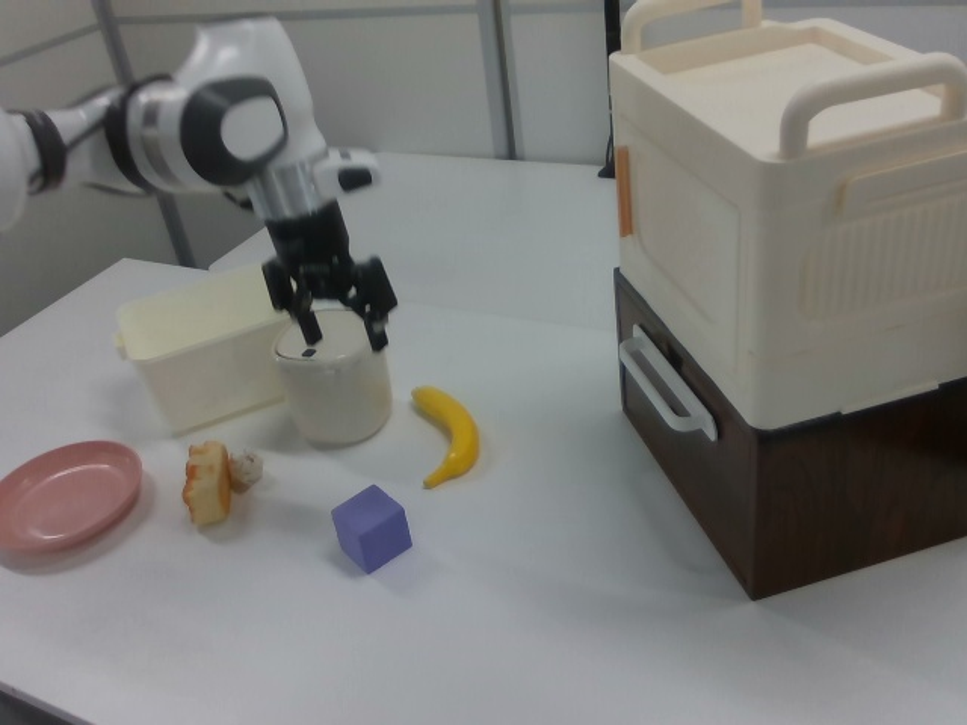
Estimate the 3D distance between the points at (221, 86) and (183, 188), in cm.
9.4
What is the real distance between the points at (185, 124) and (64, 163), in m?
0.11
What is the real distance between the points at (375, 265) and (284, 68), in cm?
20.3
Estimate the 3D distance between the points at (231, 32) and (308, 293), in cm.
27.5
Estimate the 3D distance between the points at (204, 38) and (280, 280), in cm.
27.0
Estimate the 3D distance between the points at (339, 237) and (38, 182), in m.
0.28
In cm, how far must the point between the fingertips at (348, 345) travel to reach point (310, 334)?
4.6
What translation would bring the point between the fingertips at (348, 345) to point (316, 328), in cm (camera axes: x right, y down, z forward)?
-3.8, -1.9, 2.0
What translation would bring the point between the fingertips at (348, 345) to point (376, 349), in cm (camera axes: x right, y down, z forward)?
3.5, 0.5, -3.6
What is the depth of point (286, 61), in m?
0.82
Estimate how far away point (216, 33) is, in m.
0.79
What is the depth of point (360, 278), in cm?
90.9
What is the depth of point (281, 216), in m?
0.89
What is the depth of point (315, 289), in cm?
95.1
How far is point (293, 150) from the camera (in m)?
0.85
